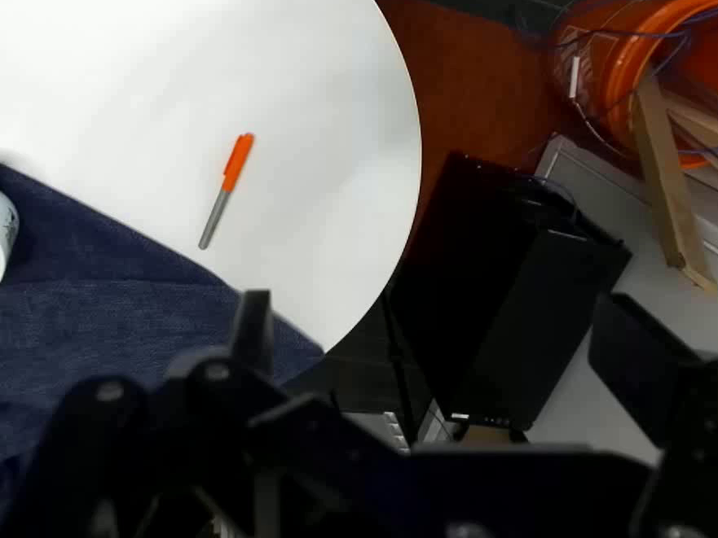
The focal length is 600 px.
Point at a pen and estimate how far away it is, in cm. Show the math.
Location: (238, 156)
Edges: (199, 248), (248, 133)
Span in pixels = √((248 - 199)² + (248 - 133)²) = 125 px
Physical span ≈ 13.6 cm
Depth = focal length × physical span / span in pixels = 600 × 13.6 / 125 = 65.3 cm
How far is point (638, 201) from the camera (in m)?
1.280
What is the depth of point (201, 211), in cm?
62.8
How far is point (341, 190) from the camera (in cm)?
64.4
